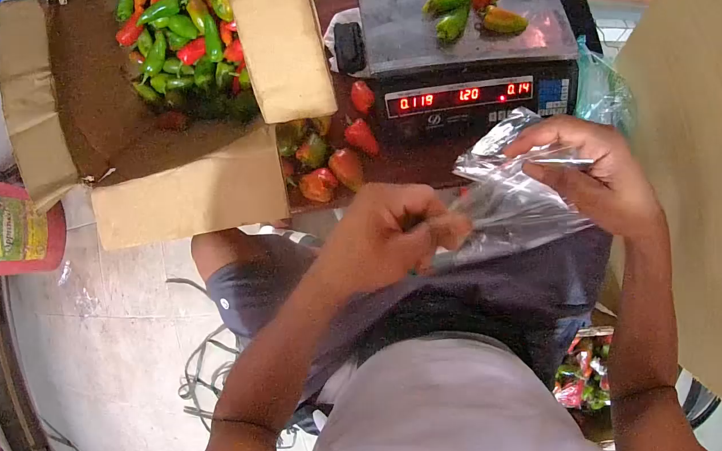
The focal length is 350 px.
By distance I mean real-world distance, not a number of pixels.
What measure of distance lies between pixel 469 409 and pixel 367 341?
0.731ft

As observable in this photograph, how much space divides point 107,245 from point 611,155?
1.910 feet

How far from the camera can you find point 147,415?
1.16 meters

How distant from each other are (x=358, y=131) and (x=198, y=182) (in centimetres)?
28.5

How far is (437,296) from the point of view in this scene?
0.47 m

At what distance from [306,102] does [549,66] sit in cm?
40.3

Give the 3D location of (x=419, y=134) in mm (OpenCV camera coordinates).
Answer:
(93, -145, 542)

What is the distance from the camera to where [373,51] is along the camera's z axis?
47.6cm

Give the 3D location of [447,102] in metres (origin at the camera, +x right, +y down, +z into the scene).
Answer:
(0.133, -0.190, 0.508)

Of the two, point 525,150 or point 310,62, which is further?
point 310,62

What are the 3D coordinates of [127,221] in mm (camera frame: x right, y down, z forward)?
(-305, 1, 386)

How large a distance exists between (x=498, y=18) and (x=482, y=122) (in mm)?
174

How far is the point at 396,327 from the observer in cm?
47.3

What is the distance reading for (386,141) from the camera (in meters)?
0.55

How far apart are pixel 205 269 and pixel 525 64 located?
2.013 ft

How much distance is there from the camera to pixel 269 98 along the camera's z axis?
328 mm

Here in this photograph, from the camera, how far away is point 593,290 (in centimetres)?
43.7

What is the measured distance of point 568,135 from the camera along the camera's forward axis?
213 millimetres

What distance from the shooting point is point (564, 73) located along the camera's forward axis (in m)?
0.46
